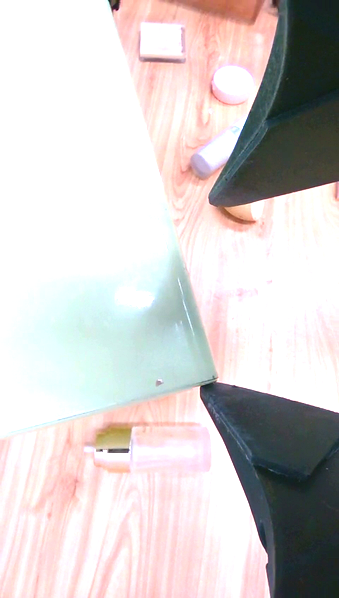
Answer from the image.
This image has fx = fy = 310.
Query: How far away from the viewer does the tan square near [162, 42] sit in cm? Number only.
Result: 44.1
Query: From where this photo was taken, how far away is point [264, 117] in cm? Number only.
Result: 7.8
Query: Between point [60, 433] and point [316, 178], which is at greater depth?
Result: point [60, 433]
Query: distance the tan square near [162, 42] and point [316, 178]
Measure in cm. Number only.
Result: 46.9
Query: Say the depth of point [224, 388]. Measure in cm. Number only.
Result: 14.0
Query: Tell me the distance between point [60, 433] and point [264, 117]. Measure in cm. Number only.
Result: 30.1
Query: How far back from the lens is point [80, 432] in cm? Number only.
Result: 28.6
